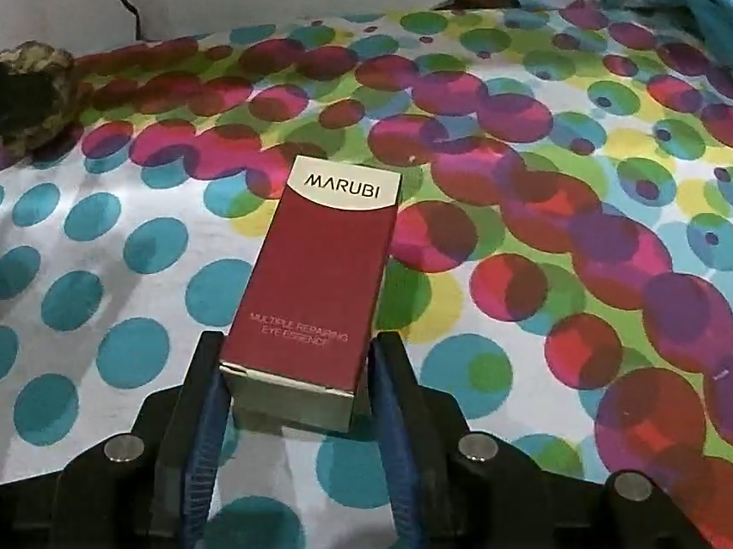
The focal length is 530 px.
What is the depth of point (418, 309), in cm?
14.7
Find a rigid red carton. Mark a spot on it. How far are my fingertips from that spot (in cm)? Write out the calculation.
Where the fingertips would meet: at (304, 358), depth ~ 12.9 cm
Rigid red carton: at (319, 281), depth ~ 11.1 cm
Ahead = object depth - fingertip depth = 11.1 - 12.9 = -1.8 cm
Right of the fingertips ~ 0.3 cm
Down from the fingertips ~ -2.2 cm
Distance = sqrt(ahead**2 + right**2 + down**2) = sqrt((-1.8)**2 + 0.3**2 + (-2.2)**2) = 2.9 cm
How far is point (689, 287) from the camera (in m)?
0.13
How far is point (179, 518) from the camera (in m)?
0.06
